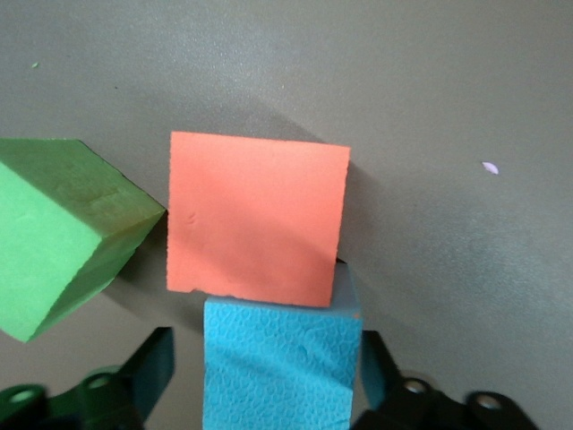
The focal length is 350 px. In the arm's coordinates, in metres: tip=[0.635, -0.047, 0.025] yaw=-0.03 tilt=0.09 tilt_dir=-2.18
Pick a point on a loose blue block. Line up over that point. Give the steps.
Loose blue block: pixel (282, 362)
Where the gripper would land: (267, 350)
Gap right in the image ≈ 0.010 m
Gap up in the image ≈ 0.012 m (measured in the arm's xy plane; from this camera angle, the point appears below the landing spot)
Image right, in the arm's axes = (cos(yaw), sin(yaw)) = (cos(-0.03), sin(-0.03)) = (1.000, -0.030)
Image up, in the arm's axes = (-sin(yaw), cos(yaw)) = (0.030, 1.000)
Move = gap right × image right + gap up × image up = 0.010 × (1.000, -0.030) + 0.012 × (0.030, 1.000) = (0.010, 0.012) m
Goal = tip + move = (0.635, -0.047) + (0.010, 0.012) = (0.645, -0.035) m
Length of the move = √(0.010² + 0.012²) = 0.016 m
Lined up already (within 0.02 m)? 0.016 < 0.02, so yes
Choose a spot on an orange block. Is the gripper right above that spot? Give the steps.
Orange block: pixel (254, 219)
Where the gripper would land: (267, 350)
Gap right in the image ≈ 0.001 m
Gap up in the image ≈ 0.068 m
Image right, in the arm's axes = (cos(yaw), sin(yaw)) = (cos(-0.03), sin(-0.03)) = (1.000, -0.030)
Image up, in the arm's axes = (-sin(yaw), cos(yaw)) = (0.030, 1.000)
Move = gap right × image right + gap up × image up = 0.001 × (1.000, -0.030) + 0.068 × (0.030, 1.000) = (0.003, 0.068) m
Goal = tip + move = (0.635, -0.047) + (0.003, 0.068) = (0.638, 0.021) m
Length of the move = √(0.003² + 0.068²) = 0.068 m
Lined up (within 0.02 m)? 0.068 ≥ 0.02, so no
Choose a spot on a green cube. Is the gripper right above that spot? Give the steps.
Green cube: pixel (64, 232)
Where the gripper would land: (267, 350)
Gap right in the image ≈ -0.071 m
Gap up in the image ≈ 0.064 m
Image right, in the arm's axes = (cos(yaw), sin(yaw)) = (cos(-0.03), sin(-0.03)) = (1.000, -0.030)
Image up, in the arm's axes = (-sin(yaw), cos(yaw)) = (0.030, 1.000)
Move = gap right × image right + gap up × image up = -0.071 × (1.000, -0.030) + 0.064 × (0.030, 1.000) = (-0.069, 0.066) m
Goal = tip + move = (0.635, -0.047) + (-0.069, 0.066) = (0.566, 0.019) m
Length of the move = √((-0.069)² + 0.066²) = 0.095 m
Lined up (within 0.02 m)? 0.095 ≥ 0.02, so no
